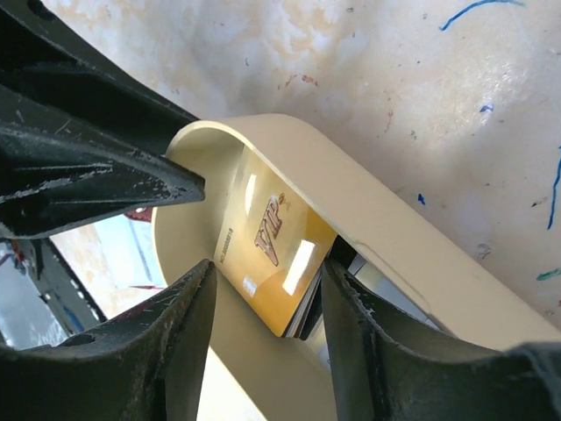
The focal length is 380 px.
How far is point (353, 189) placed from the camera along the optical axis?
119 millimetres

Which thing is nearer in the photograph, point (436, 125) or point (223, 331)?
point (436, 125)

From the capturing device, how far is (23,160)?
136 mm

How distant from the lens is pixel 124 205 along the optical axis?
0.154 m

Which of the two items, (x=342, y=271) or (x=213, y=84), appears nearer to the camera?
(x=342, y=271)

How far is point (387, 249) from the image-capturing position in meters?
0.103

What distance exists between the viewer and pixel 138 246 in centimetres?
26.6

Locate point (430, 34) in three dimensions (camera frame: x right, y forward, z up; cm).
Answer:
(4.6, 11.6, 5.4)

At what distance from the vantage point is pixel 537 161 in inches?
4.19

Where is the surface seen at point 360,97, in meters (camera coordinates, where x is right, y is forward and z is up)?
(0.029, 0.136, 0.040)

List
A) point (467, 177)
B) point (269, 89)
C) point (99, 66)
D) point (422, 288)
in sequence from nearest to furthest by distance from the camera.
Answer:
1. point (422, 288)
2. point (467, 177)
3. point (99, 66)
4. point (269, 89)

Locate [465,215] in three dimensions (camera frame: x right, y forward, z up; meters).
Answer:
(0.060, 0.124, -0.002)

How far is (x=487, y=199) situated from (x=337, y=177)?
47 millimetres

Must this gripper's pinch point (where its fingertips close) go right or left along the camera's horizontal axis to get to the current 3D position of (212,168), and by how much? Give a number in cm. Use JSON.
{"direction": "left", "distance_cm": 2.4}

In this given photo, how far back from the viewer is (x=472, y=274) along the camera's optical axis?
0.109 m

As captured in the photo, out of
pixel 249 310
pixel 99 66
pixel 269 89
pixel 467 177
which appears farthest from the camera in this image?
pixel 249 310

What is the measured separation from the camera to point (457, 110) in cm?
11.7

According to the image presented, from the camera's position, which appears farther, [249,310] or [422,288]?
[249,310]

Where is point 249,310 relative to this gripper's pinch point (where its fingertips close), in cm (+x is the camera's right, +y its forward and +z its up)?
(-1.0, 3.5, -2.7)

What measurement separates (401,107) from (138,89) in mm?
100

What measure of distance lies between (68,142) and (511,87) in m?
0.136

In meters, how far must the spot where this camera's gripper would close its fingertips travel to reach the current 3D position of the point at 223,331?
0.046

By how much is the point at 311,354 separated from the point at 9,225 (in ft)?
0.461

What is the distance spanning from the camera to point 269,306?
0.171 m

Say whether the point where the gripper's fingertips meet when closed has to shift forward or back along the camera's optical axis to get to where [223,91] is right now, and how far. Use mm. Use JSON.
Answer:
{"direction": "forward", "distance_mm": 33}

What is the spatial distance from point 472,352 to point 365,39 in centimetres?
10.6

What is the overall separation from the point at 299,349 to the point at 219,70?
0.452ft
